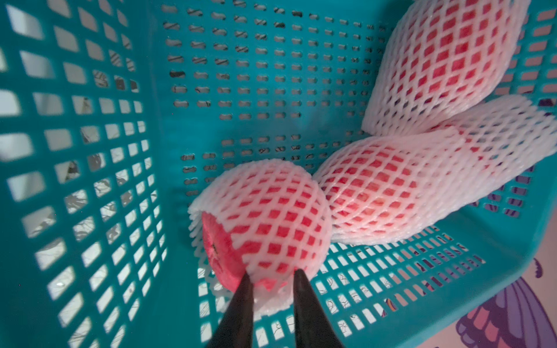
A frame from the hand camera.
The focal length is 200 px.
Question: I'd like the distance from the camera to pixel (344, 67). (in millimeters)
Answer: 179 mm.

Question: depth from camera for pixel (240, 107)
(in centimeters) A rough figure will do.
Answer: Depth: 15 cm.

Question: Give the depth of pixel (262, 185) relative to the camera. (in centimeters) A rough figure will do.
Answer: It's about 11 cm away.

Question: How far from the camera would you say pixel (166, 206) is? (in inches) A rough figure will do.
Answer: Roughly 6 in from the viewpoint.

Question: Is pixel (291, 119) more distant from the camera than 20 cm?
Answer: No

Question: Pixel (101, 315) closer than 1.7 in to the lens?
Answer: No

